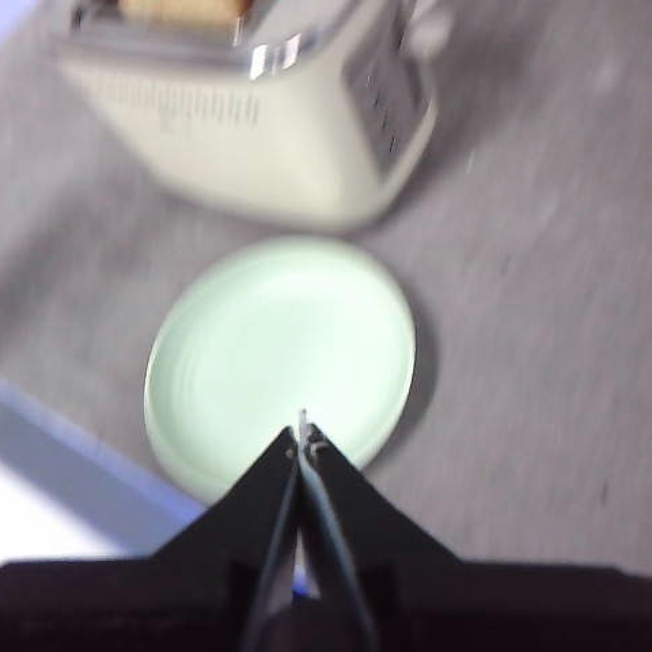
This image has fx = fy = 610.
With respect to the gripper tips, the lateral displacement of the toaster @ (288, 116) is 0.7 centimeters to the left.
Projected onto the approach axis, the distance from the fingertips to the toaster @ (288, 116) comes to 26.7 centimeters.
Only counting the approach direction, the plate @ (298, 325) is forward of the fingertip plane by 30.7 centimeters.
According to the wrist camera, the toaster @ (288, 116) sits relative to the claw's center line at 5.6 centimeters up.
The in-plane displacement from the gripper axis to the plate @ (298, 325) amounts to 0.2 centimeters to the left and 9.3 centimeters down.
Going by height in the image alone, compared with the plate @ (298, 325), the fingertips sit lower.
